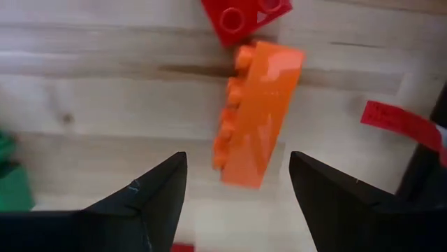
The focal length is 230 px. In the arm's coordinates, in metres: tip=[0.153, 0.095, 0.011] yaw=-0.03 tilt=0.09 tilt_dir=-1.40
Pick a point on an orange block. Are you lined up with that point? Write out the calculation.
Orange block: at (258, 115)
Going straight down, the gripper lands at: (244, 162)
Error right in the picture ≈ 0.004 m
Error up in the picture ≈ 0.026 m
Picture right, in the arm's axes = (cos(yaw), sin(yaw)) = (cos(-0.03), sin(-0.03)) = (1.000, -0.030)
Picture up, in the arm's axes = (-sin(yaw), cos(yaw)) = (0.030, 1.000)
Move = error right × picture right + error up × picture up = 0.004 × (1.000, -0.030) + 0.026 × (0.030, 1.000) = (0.005, 0.026) m
New position = tip + move = (0.153, 0.095) + (0.005, 0.026) = (0.158, 0.121) m
Distance to move = √(0.005² + 0.026²) = 0.026 m
Lined up (within 0.02 m)? 0.026 ≥ 0.02, so no
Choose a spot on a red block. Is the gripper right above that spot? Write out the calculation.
Red block: at (243, 17)
Going straight down, the gripper lands at: (244, 162)
Error right in the picture ≈ -0.002 m
Error up in the picture ≈ 0.063 m
Picture right, in the arm's axes = (cos(yaw), sin(yaw)) = (cos(-0.03), sin(-0.03)) = (1.000, -0.030)
Picture up, in the arm's axes = (-sin(yaw), cos(yaw)) = (0.030, 1.000)
Move = error right × picture right + error up × picture up = -0.002 × (1.000, -0.030) + 0.063 × (0.030, 1.000) = (0.000, 0.063) m
New position = tip + move = (0.153, 0.095) + (0.000, 0.063) = (0.153, 0.158) m
Distance to move = √(0.000² + 0.063²) = 0.063 m
Lined up (within 0.02 m)? 0.063 ≥ 0.02, so no
